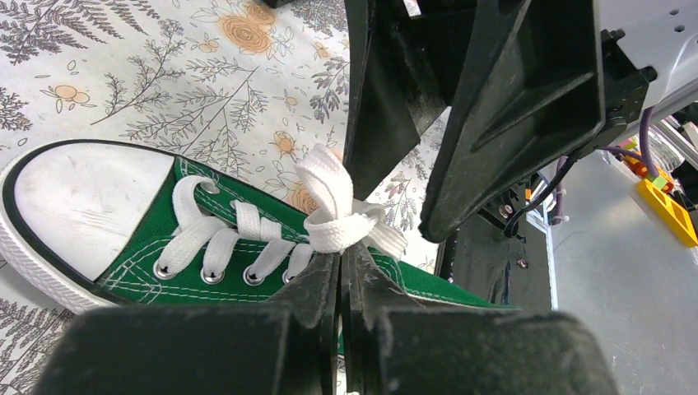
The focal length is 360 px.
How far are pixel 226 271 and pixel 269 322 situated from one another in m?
0.128

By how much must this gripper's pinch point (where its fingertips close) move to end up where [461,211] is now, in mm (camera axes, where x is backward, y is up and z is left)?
(22, 15, -42)

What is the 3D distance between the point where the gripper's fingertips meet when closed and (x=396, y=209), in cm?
15.2

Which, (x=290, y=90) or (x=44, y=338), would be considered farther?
(x=290, y=90)

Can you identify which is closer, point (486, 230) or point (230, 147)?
point (230, 147)

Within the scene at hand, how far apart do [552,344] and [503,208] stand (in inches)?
13.93

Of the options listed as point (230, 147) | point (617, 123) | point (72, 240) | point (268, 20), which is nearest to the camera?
point (72, 240)

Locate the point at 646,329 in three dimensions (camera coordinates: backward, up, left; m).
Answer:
(-0.404, -0.148, -0.341)

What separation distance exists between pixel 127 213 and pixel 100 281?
28mm

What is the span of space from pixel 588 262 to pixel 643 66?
0.228 meters

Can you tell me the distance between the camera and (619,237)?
49.4 cm

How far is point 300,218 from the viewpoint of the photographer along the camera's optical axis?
20.7 centimetres

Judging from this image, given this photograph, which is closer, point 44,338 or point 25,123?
point 44,338

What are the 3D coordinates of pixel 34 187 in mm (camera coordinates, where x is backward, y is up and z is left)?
(-140, 6, 126)

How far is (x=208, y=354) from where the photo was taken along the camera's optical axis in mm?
30

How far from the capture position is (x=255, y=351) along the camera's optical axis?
0.031 m

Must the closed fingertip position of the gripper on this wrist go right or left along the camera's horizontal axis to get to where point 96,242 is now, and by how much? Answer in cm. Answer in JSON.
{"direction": "left", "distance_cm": 9.7}

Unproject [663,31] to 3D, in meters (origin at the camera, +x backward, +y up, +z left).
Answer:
(-0.283, 0.137, -0.252)

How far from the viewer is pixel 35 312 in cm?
15.0

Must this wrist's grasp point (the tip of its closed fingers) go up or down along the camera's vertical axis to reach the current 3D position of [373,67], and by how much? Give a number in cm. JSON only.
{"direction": "up", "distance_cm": 7.6}

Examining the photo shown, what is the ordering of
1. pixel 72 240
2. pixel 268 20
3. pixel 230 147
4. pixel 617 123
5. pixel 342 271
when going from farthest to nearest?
pixel 268 20 > pixel 617 123 > pixel 230 147 > pixel 72 240 > pixel 342 271

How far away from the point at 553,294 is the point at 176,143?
355mm

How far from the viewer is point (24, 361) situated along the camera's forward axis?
141 mm

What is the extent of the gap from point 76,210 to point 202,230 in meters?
0.049

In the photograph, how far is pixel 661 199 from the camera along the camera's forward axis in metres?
0.642

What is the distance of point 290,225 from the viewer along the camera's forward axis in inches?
7.68

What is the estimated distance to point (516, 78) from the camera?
0.119 m
